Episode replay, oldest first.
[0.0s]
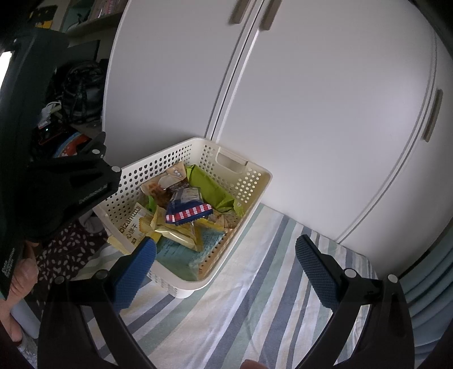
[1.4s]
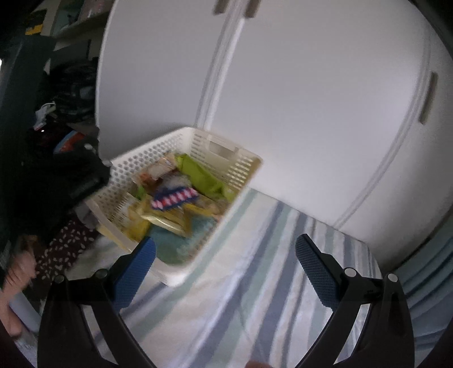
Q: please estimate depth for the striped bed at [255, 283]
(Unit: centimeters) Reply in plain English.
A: Depth: 26.0 centimeters.
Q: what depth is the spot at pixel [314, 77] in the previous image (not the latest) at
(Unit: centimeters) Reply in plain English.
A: 26.3 centimeters from the camera.
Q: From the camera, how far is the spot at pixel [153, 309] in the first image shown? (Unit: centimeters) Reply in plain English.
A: Around 17.8 centimeters.
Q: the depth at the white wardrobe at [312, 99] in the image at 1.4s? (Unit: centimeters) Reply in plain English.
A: 28.8 centimeters, roughly.
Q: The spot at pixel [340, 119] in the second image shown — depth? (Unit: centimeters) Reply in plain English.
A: The depth is 28.5 centimeters.
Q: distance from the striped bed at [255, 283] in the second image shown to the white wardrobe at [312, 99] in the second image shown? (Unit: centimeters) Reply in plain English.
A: Around 36.4 centimeters, point to point.
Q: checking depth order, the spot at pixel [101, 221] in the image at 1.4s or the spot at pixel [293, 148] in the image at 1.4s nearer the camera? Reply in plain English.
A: It looks like the spot at pixel [101, 221] in the image at 1.4s is nearer.
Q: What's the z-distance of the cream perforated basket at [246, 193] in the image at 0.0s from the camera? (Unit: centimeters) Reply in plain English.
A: Roughly 40.6 centimeters from the viewpoint.
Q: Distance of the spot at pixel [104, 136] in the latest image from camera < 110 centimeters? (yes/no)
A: yes
